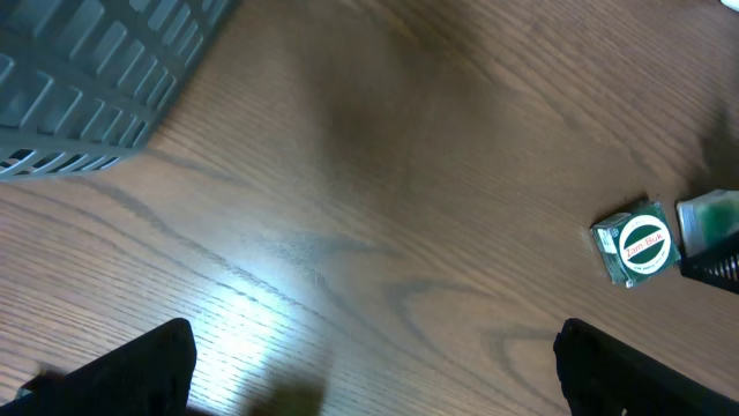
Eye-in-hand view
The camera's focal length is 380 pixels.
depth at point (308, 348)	0.331 m
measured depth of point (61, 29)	0.146 m
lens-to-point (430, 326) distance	0.347 m
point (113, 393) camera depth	0.071 m
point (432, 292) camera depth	0.347 m
